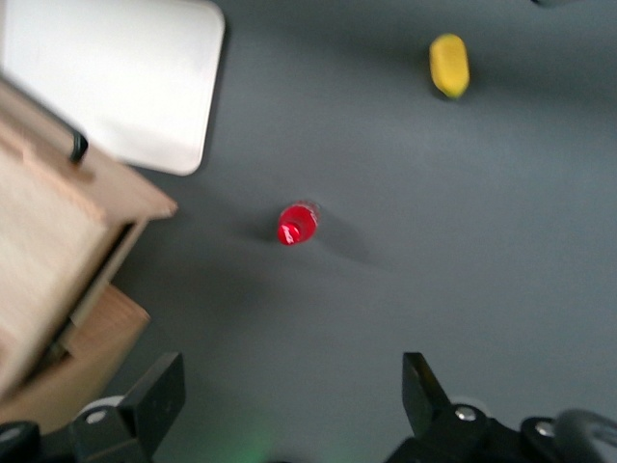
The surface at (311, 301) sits 65.8 cm from the camera.
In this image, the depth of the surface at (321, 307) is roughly 65.9 cm.
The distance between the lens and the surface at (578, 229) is 60.2 cm.
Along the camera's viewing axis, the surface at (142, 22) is 59.8 cm out.
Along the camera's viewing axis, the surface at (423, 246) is 62.6 cm out.
